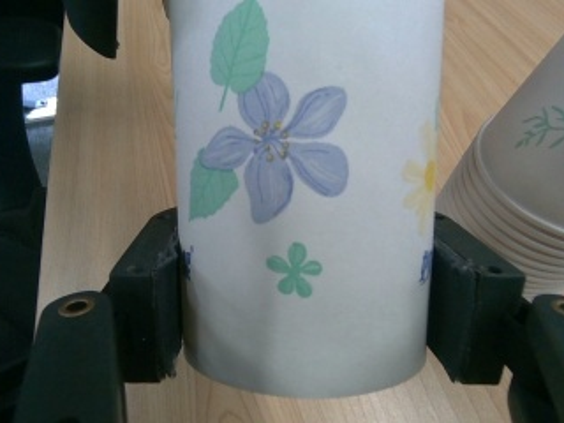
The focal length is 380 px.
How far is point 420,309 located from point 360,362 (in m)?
0.02

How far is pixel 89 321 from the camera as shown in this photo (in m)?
0.06

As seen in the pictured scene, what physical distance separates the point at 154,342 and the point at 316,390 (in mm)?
32

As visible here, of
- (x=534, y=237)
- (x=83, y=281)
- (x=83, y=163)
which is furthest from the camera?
(x=83, y=163)

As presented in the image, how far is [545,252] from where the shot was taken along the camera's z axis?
153 millimetres

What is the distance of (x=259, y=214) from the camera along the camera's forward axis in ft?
0.23

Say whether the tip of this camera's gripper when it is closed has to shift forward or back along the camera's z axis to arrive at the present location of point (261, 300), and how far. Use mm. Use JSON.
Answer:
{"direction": "back", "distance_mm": 41}

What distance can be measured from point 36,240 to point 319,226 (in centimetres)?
35.7

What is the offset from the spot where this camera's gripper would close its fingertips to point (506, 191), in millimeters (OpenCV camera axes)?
(83, -16, 37)

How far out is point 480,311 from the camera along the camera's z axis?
2.91 inches

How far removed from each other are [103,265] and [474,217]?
0.21m

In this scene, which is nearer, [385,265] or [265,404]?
[385,265]

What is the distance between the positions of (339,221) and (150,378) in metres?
0.05

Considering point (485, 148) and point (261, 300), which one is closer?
point (261, 300)

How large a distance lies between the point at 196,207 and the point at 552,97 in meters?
0.12

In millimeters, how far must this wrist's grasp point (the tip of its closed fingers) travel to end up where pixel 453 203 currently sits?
104

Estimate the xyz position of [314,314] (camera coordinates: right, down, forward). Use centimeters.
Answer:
(0.6, 1.9, 7.1)

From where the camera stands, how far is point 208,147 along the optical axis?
0.07 meters

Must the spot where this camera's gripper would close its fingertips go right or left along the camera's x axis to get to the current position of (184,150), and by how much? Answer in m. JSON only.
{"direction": "left", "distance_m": 0.022}

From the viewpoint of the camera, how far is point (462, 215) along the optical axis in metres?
0.17

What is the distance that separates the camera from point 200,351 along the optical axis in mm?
80

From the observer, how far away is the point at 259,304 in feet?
0.23

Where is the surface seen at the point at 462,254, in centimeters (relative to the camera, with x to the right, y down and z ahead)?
(3.8, 0.9, 8.2)

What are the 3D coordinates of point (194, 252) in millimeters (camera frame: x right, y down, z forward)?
(-18, 8, 77)

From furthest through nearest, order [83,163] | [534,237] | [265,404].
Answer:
1. [83,163]
2. [265,404]
3. [534,237]

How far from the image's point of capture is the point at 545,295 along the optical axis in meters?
0.07

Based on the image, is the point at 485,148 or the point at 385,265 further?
the point at 485,148
